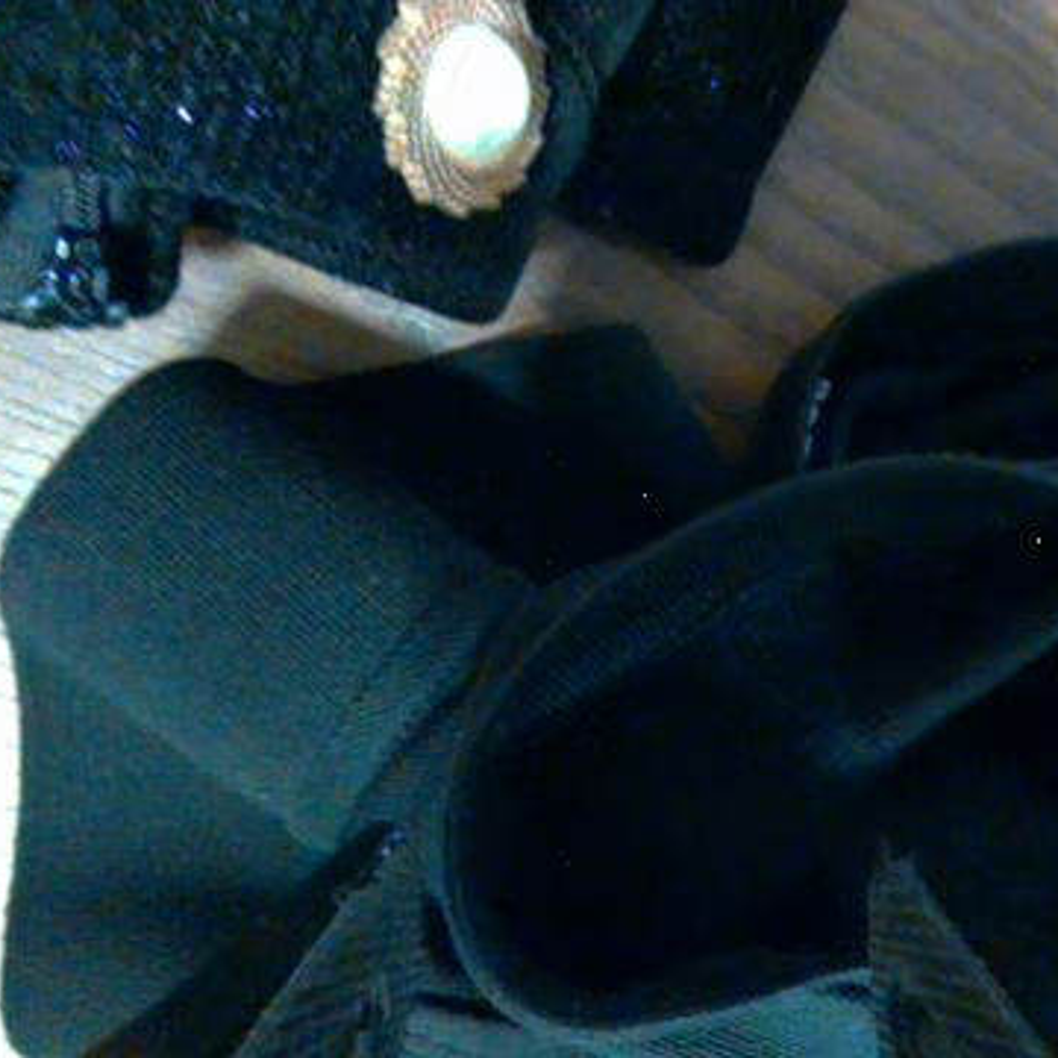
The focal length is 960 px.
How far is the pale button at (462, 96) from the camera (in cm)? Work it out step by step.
Real size ≈ 1.1 cm
Edges: (424, 96), (530, 96)
Apparent size = 530 - 424 = 106 px
Depth = focal length * real size / apparent size = 960 * 1.1 / 106 = 10.0 cm
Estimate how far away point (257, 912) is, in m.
0.179
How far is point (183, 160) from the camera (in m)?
0.092
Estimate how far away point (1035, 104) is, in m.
0.172
